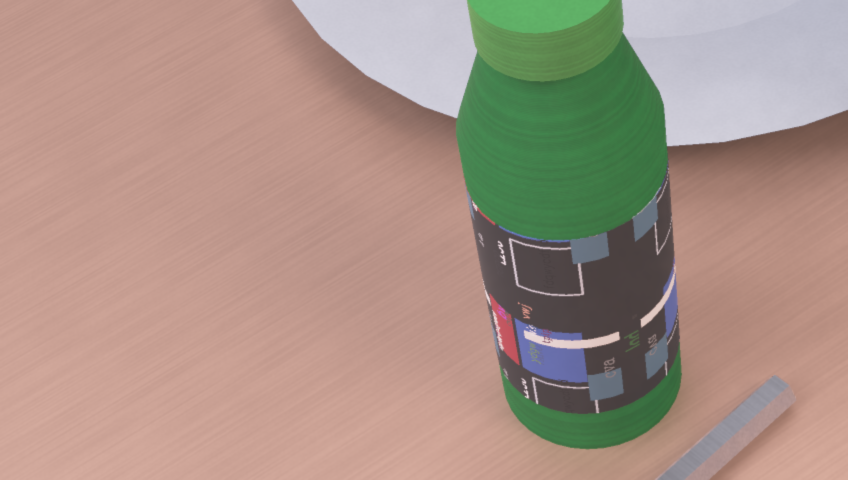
Is the bottle at pixel [572, 219] further away from the camera than the surface at [464, 261]? Write 1 for yes and 0 for no. 0
What is the depth value of the surface at [635, 92]? I need it in centimetres. 39.0cm
From the camera, how far is the surface at [578, 261]? I need it in centimetres. 40.7cm
Camera-wise, the surface at [756, 433] or the surface at [618, 37], which is closer? The surface at [618, 37]
Is the surface at [634, 31] less than 100cm away from where the picture was taken? Write 1 for yes and 0 for no. 1
what is distance of the surface at [0, 178] to the camera
I need it in centimetres. 54.6cm
How far is the surface at [464, 261] to the bottle at pixel [572, 219]? I need it in centimetres. 10.9cm
